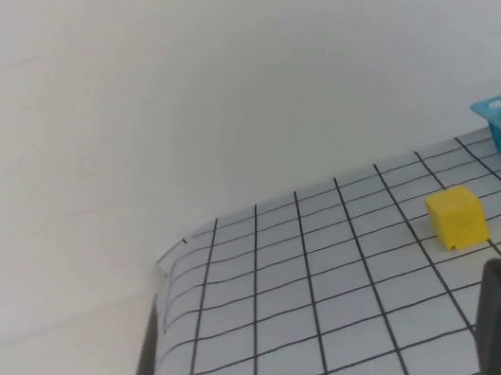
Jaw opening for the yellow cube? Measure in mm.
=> 45 mm
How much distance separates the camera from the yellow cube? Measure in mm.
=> 467 mm
